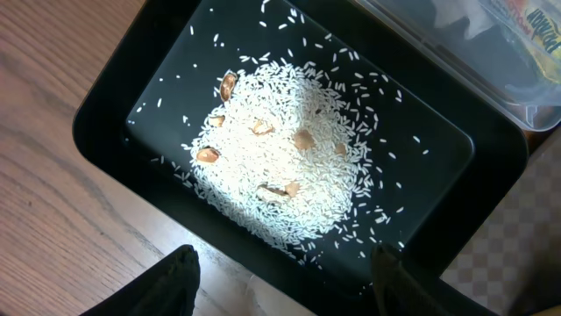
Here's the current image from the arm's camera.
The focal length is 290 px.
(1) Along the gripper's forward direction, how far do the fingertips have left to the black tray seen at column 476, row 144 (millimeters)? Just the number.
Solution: 139
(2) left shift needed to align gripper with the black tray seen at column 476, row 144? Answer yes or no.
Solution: No
